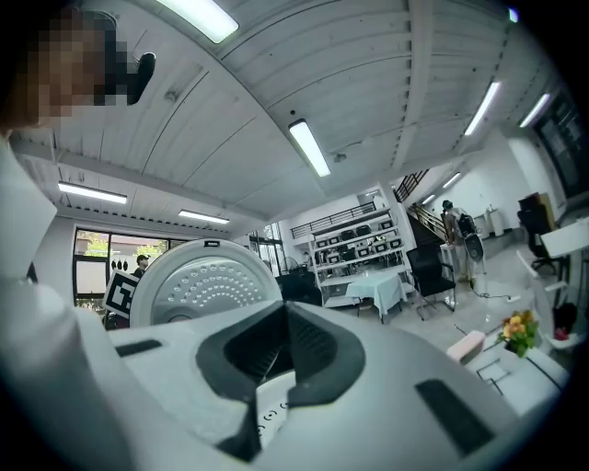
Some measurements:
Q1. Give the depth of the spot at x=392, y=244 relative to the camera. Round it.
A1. The spot at x=392, y=244 sits about 2.39 metres away.

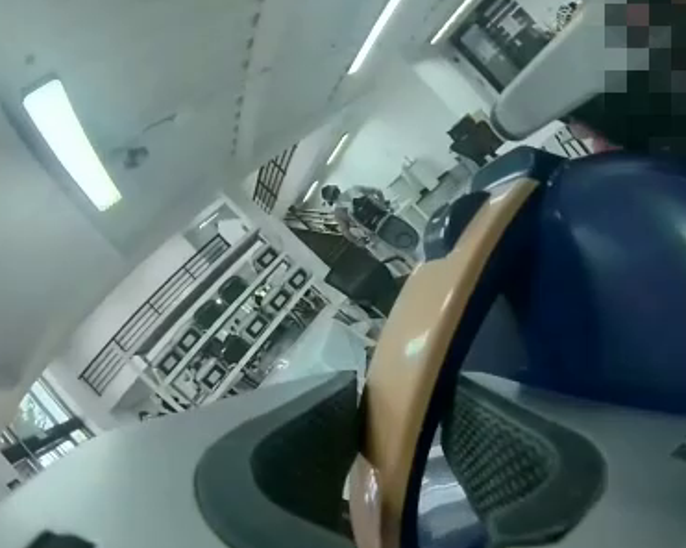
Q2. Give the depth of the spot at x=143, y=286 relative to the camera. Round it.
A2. The spot at x=143, y=286 sits about 7.23 metres away.

